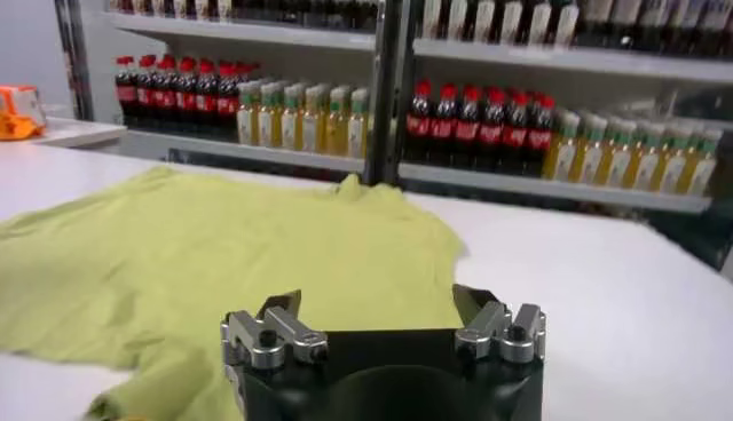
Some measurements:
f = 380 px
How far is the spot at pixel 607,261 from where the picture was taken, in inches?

It's 15.1 inches away.

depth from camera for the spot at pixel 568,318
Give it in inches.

About 12.0 inches from the camera.

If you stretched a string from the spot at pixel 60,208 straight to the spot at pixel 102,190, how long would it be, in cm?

Around 5.8 centimeters, point to point.

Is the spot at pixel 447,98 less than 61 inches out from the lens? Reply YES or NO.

YES

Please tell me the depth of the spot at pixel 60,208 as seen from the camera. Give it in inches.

It's roughly 16.7 inches from the lens.

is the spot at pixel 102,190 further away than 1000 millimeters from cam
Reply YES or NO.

NO

